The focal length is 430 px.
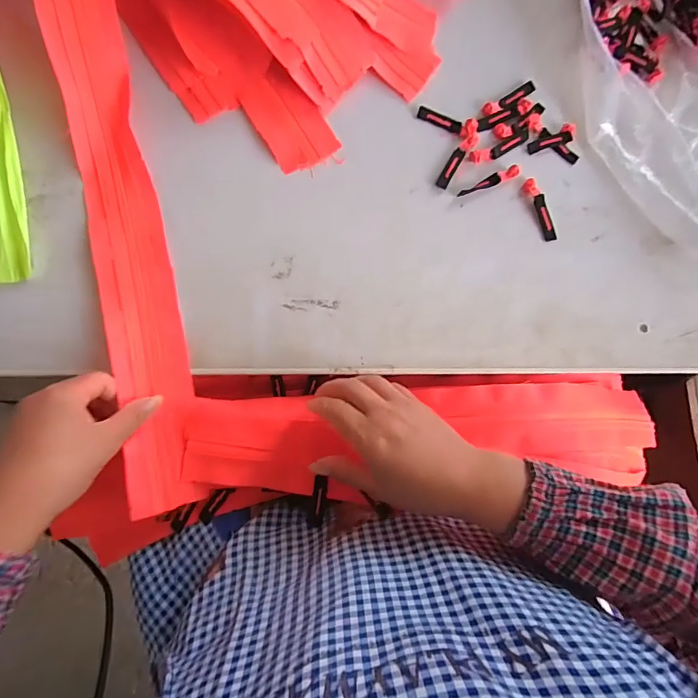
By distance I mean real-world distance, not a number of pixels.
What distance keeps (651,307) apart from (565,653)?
0.343 meters

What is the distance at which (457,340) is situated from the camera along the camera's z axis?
41.4 cm

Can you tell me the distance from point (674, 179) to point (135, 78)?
556 millimetres

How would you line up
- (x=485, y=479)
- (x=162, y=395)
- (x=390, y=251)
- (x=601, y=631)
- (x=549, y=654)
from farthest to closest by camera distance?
1. (x=390, y=251)
2. (x=162, y=395)
3. (x=485, y=479)
4. (x=601, y=631)
5. (x=549, y=654)

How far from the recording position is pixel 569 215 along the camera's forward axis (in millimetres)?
439

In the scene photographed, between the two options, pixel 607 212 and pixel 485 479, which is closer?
pixel 485 479

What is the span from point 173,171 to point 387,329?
252mm

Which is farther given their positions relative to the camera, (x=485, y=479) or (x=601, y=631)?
(x=485, y=479)

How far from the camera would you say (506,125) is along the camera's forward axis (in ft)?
1.449

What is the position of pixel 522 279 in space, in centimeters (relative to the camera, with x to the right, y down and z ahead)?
(16.8, -6.7, 41.9)

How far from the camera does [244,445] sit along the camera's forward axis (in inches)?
15.20

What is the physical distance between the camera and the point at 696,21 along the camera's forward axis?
0.466 metres

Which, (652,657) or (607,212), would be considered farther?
(607,212)

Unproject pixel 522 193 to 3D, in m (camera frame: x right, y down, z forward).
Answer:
(0.175, -0.158, 0.439)

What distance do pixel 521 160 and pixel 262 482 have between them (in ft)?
1.328

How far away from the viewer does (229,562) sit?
357 mm

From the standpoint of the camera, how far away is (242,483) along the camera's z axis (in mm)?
384

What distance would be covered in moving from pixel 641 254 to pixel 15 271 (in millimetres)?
595

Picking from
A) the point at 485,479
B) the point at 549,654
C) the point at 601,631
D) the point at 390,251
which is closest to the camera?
the point at 549,654

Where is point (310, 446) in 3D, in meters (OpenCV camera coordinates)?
(-0.034, 0.088, 0.393)

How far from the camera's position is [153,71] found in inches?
16.38

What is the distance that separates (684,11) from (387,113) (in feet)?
1.118

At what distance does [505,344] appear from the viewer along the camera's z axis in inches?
16.38
